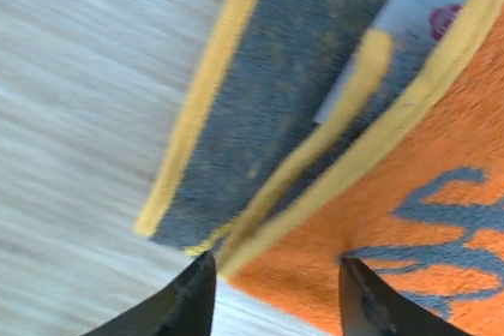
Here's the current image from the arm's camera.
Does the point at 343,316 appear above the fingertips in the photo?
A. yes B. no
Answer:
B
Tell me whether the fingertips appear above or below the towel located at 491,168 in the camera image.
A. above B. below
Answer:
B
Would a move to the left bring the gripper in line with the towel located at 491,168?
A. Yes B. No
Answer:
B
